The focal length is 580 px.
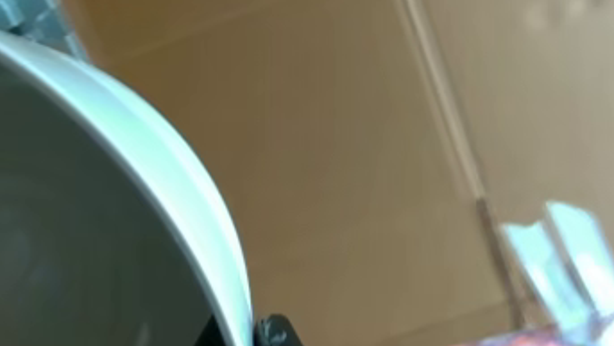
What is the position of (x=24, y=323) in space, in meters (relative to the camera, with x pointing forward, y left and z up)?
(0.124, 0.062, -0.033)

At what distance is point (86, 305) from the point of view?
122 millimetres

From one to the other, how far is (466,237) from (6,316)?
2.776 ft

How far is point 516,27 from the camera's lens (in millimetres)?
829

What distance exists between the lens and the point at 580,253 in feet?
2.979

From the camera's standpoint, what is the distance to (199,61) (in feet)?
2.844

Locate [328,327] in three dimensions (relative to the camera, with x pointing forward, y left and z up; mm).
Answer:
(967, -31, -247)

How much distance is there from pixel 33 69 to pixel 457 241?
890mm

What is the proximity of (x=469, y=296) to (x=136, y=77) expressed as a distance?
61.5 cm

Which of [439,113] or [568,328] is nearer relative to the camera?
[439,113]

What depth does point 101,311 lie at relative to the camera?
121mm

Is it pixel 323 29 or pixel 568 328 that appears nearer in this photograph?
pixel 323 29

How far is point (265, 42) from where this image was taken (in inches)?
33.60

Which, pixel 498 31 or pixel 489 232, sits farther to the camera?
pixel 489 232

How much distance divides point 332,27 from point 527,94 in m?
0.292

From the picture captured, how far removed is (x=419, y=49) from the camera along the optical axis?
2.770 feet

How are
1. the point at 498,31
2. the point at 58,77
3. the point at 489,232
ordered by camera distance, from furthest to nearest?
the point at 489,232 > the point at 498,31 > the point at 58,77

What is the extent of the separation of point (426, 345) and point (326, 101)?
0.420 m

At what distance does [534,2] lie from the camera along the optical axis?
0.819 metres

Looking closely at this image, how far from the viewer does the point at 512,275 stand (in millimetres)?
923

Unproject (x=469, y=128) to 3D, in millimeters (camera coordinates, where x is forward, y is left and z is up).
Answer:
(869, -234, 67)

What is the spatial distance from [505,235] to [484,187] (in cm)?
8.2

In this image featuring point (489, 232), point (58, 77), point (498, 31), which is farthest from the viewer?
point (489, 232)
